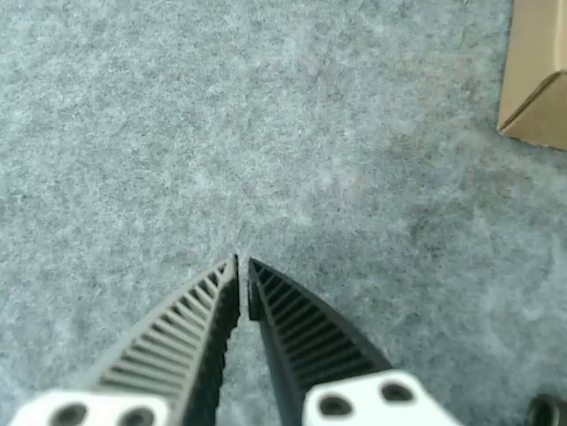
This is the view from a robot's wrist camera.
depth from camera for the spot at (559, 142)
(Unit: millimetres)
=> 147mm
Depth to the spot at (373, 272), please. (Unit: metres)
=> 0.148m
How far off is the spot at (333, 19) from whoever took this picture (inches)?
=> 7.1in
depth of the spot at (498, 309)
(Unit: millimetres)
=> 140mm
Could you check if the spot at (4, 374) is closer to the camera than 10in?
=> Yes
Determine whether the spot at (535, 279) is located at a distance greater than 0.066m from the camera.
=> Yes
